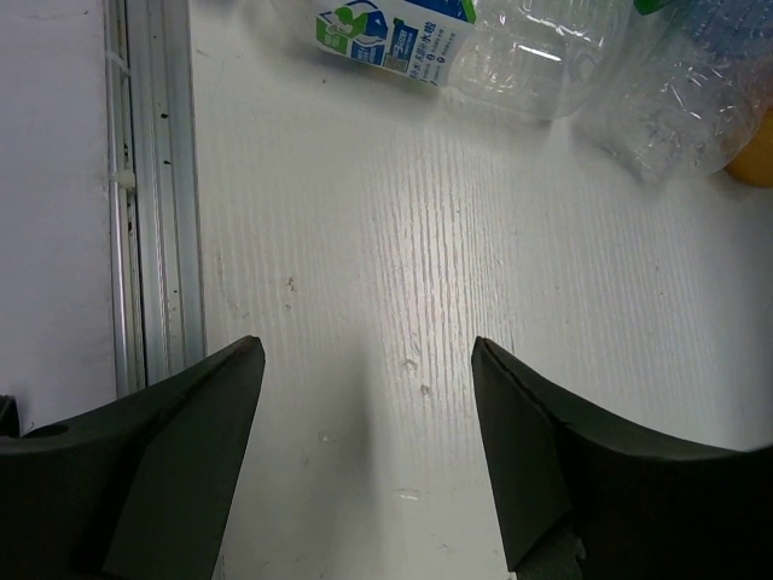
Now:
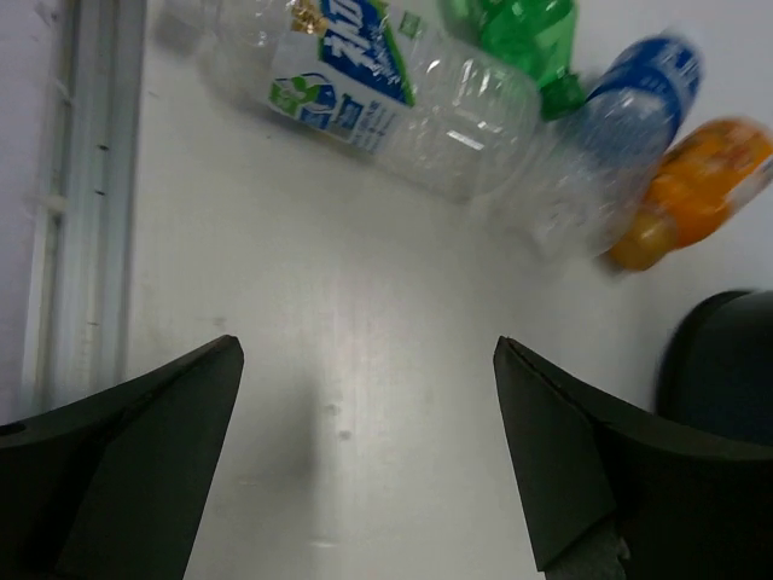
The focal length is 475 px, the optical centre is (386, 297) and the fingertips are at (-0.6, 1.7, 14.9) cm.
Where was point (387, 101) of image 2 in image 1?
[444, 19]
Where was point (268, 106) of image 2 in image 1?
[318, 47]
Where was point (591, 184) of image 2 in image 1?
[704, 85]
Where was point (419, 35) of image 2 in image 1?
out of view
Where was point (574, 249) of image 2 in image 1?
[682, 168]
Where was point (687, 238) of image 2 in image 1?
out of view
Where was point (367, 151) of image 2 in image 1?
[429, 82]
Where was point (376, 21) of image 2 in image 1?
out of view
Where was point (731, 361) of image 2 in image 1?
out of view
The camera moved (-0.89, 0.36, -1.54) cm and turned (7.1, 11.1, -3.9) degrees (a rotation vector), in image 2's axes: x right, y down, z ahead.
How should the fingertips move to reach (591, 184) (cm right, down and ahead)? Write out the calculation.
Match in image 1: (704, 85)
Lens distortion: small
Corrected for the turn = (704, 85) rotated by (-7.1, -11.1, 3.9) degrees = (585, 185)
Disparity in x = 585 - 591 = -6 px, too small to triangulate
Estimated depth ≈ 33.2 cm
Right of the camera = (x - centre x) * depth / focal length = (591 - 386) * 33.2 / 475 = 14.3 cm
Down from the camera = (y - centre y) * depth / focal length = (184 - 297) * 33.2 / 475 = -7.9 cm
From the fingertips = (right, down, depth) - fingertips = (14.3, -7.9, 33.2) - (-0.6, 1.7, 14.9) = (14.9, -9.6, 18.3) cm
Between the fingers? no
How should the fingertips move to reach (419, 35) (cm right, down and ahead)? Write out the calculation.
Match in image 1: out of view, so can't triangulate
Estimated depth ≈ 23.8 cm
Right of the camera ≈ 1.7 cm
Down from the camera ≈ -13.3 cm
From the fingertips = (right, down, depth) - fingertips = (1.7, -13.3, 23.8) - (-0.6, 1.7, 14.9) = (2.3, -15.0, 8.9) cm
Between the fingers? no
